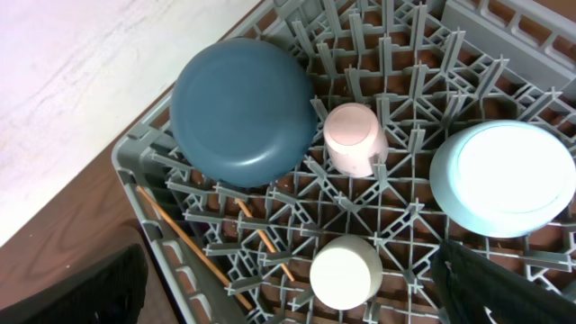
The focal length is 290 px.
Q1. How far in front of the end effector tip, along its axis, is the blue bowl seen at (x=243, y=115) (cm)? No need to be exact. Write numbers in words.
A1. Twenty-seven centimetres

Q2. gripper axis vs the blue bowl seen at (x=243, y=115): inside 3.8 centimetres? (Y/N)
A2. N

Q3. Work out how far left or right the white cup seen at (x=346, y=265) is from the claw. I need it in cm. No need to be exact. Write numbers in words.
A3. Six centimetres to the right

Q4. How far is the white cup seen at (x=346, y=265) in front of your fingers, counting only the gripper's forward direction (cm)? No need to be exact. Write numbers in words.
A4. Fourteen centimetres

